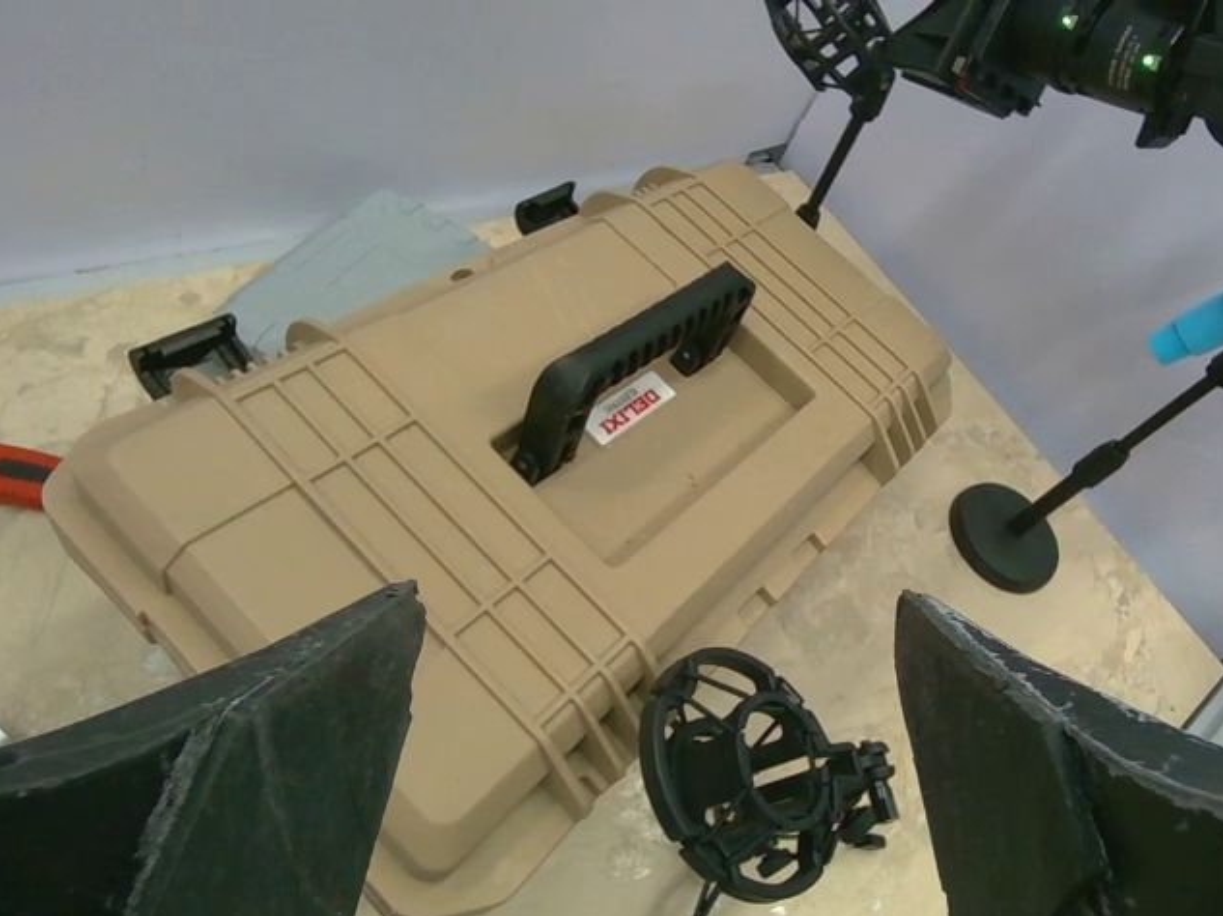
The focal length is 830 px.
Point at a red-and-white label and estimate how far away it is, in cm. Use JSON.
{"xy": [638, 400], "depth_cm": 43.7}
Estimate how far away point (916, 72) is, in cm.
53.3
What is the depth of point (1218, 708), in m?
0.750
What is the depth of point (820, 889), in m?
0.534
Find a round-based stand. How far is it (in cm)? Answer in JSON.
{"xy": [1013, 561], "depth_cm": 74.3}
